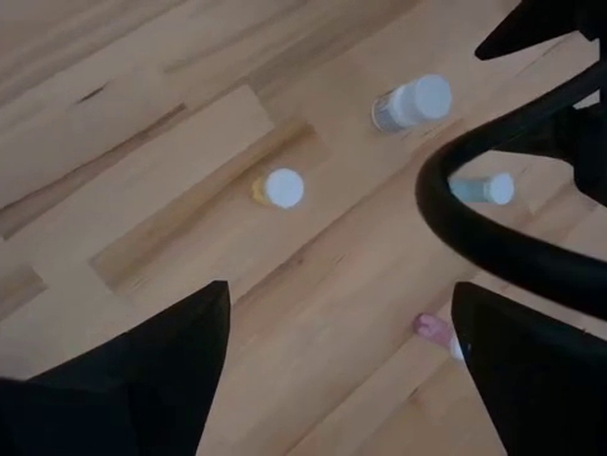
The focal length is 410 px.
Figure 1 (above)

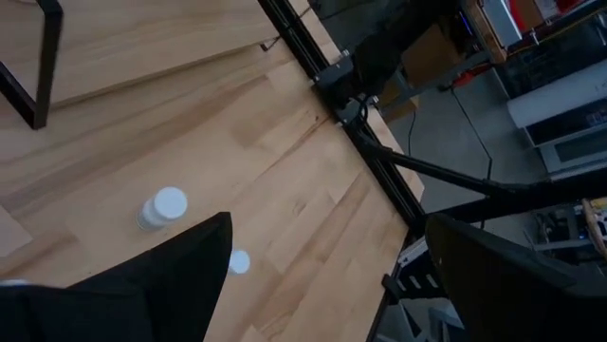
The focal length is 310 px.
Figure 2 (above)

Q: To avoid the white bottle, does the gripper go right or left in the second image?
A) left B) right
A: B)
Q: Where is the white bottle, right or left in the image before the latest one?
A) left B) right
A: B)
